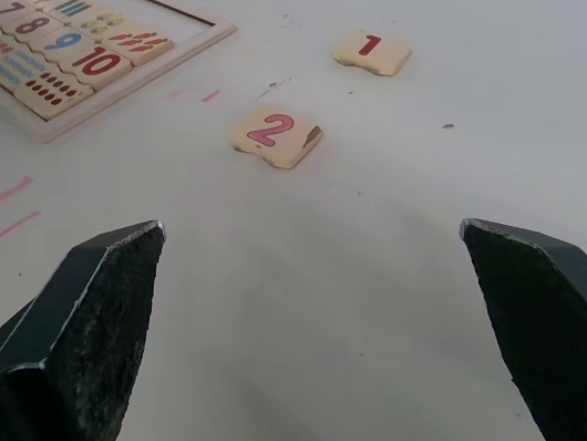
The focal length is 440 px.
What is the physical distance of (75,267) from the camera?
0.067 metres

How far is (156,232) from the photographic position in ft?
0.315

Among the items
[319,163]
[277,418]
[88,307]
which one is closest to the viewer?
[88,307]

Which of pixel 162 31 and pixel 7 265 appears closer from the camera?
pixel 7 265

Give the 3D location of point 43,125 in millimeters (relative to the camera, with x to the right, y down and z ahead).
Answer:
(-120, -45, 199)

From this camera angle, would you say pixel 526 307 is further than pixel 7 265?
No

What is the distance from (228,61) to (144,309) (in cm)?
17.5

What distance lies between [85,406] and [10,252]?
4.82 inches

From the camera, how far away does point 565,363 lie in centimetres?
7.0

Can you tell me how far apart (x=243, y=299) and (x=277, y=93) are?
111 mm

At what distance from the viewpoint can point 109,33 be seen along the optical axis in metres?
0.247

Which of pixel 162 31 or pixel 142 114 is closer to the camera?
pixel 142 114

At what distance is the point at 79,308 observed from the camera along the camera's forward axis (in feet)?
0.198

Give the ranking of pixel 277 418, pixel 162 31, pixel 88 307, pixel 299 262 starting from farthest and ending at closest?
pixel 162 31 > pixel 299 262 > pixel 277 418 > pixel 88 307

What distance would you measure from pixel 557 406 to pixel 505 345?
0.016 m

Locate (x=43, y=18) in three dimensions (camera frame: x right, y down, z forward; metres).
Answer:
(-0.161, -0.130, 0.263)

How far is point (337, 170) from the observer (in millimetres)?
175

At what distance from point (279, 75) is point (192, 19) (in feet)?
0.280

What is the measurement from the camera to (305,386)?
0.402 feet

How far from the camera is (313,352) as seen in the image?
0.128 metres

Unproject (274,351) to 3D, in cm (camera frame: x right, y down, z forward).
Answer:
(-0.6, 3.9, 12.9)

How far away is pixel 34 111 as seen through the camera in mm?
204

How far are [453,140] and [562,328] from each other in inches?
4.94
